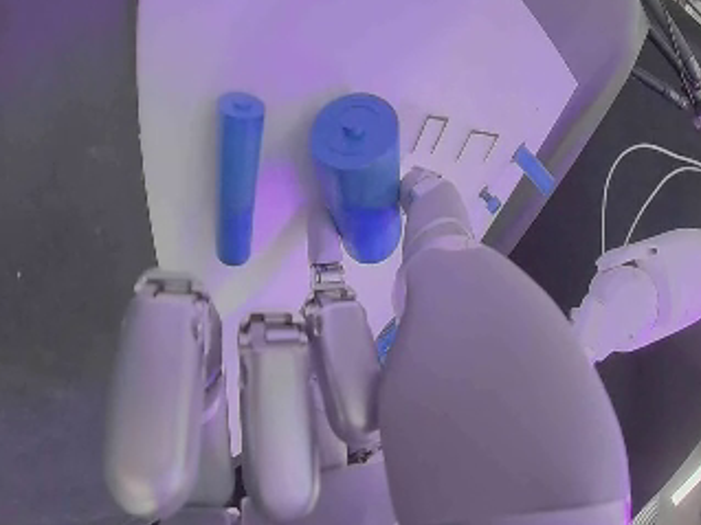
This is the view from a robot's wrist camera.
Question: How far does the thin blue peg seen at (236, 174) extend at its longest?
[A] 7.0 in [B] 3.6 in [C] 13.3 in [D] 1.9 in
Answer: D

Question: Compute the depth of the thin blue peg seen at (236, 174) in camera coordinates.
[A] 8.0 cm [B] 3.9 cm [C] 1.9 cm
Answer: A

